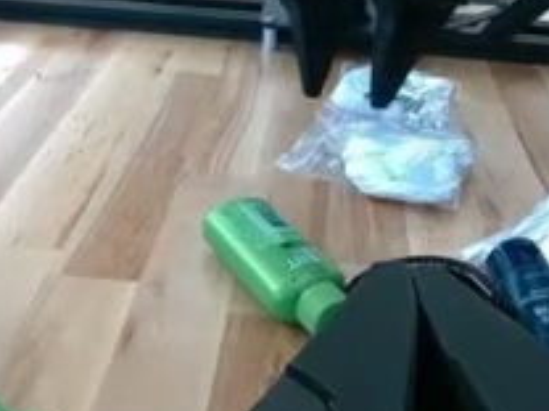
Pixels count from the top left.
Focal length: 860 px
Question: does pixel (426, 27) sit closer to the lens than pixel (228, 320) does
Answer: no

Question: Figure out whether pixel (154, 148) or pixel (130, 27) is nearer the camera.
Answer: Pixel (154, 148) is closer.

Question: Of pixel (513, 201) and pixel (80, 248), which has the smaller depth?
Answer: Should be pixel (80, 248).

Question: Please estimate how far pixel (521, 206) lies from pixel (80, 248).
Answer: Best guess: 253mm.

